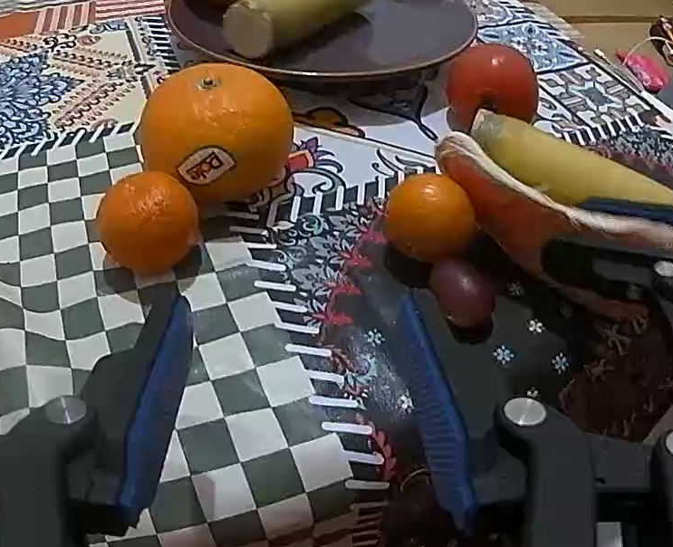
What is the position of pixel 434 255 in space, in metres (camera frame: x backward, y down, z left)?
(-0.201, -0.006, -0.036)

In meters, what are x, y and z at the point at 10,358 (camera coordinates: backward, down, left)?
(-0.157, 0.032, 0.103)

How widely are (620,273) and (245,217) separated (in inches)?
5.66

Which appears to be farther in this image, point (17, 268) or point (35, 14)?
point (35, 14)

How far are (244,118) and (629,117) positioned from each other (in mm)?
250

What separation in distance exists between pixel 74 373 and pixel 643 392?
229 millimetres

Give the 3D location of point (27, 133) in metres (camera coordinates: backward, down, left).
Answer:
(-0.249, -0.067, 0.159)

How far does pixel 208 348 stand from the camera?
18.0 centimetres

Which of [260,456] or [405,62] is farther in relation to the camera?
[405,62]

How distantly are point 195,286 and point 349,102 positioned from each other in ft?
0.467

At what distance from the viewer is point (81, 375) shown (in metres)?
0.164

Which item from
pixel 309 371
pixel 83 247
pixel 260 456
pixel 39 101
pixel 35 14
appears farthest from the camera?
pixel 35 14

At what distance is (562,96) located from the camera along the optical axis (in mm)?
315

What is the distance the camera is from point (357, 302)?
0.199 meters

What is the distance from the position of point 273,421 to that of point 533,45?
326 millimetres

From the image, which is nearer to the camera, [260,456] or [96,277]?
[260,456]

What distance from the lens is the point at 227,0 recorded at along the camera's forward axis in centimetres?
31.9

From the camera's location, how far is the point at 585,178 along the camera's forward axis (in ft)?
0.684

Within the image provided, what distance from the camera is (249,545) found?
0.154 metres

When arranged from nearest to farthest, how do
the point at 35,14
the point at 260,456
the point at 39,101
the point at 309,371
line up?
the point at 260,456, the point at 309,371, the point at 39,101, the point at 35,14

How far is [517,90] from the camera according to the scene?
0.251m

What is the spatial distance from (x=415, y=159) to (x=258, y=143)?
3.38 inches

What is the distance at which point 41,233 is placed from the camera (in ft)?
0.675
